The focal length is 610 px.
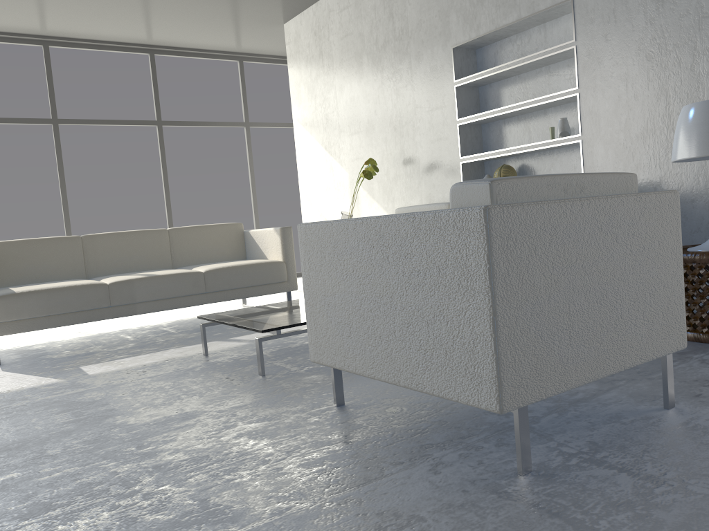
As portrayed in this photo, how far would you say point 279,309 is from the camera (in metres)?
3.00

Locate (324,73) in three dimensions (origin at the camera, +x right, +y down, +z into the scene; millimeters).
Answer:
(-262, -1670, 5337)

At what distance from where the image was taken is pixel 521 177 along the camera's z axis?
4.61 ft

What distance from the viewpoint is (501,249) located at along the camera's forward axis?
127 cm

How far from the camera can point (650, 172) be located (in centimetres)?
303

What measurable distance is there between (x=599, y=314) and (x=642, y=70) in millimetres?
2059

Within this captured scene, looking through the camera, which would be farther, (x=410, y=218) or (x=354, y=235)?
(x=354, y=235)

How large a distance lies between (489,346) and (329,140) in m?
4.33

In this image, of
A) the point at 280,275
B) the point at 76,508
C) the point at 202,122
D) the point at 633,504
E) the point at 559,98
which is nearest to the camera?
the point at 633,504

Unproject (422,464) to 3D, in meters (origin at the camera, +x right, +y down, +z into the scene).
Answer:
(0.16, 0.47, 1.45)

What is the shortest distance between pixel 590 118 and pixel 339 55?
250 centimetres

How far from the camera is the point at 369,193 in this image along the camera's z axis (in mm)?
4992

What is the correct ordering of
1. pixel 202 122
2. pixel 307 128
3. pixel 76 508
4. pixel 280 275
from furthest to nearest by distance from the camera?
pixel 202 122
pixel 307 128
pixel 280 275
pixel 76 508

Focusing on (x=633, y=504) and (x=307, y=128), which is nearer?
(x=633, y=504)

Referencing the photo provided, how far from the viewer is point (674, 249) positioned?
64.7 inches

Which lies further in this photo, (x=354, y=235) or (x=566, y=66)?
(x=566, y=66)

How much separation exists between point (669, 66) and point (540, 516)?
8.25ft

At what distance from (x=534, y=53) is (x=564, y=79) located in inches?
10.4

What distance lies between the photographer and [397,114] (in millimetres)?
4582

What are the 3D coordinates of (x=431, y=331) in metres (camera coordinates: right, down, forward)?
(0.18, 0.15, 1.43)

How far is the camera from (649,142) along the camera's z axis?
3022mm

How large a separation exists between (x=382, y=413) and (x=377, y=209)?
3192 mm

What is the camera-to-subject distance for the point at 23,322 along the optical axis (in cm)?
326
